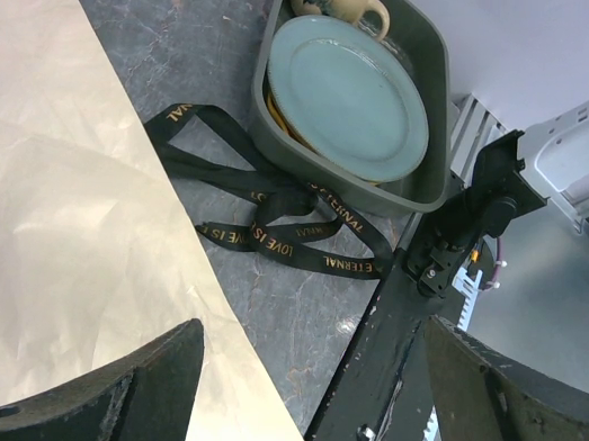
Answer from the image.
Does hugging the right side of the frame give less or more clearance from the orange-tan paper at <80, 261> than hugging the left side?
Options: more | less
=> more
One statement says the orange-tan paper at <80, 261> is right of the image centre; another says it is left. Which should be accepted, the first or the second?
Options: the second | the first
=> the second
